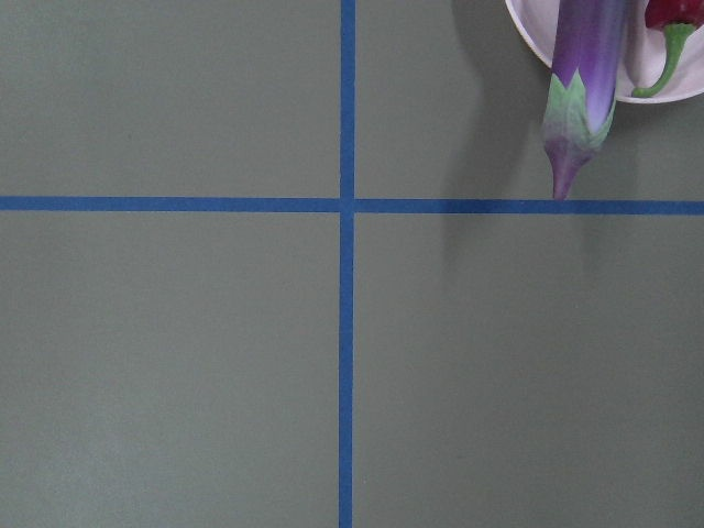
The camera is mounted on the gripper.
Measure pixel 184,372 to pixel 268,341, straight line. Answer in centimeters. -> 6.6
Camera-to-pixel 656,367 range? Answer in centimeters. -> 37.3
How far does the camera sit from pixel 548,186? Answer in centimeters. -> 36.1
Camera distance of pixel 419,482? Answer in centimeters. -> 38.2
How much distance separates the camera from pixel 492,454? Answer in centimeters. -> 38.0
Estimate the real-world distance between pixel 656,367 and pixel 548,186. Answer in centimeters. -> 15.6
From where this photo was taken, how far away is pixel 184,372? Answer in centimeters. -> 37.4
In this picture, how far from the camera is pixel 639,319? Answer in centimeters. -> 37.0
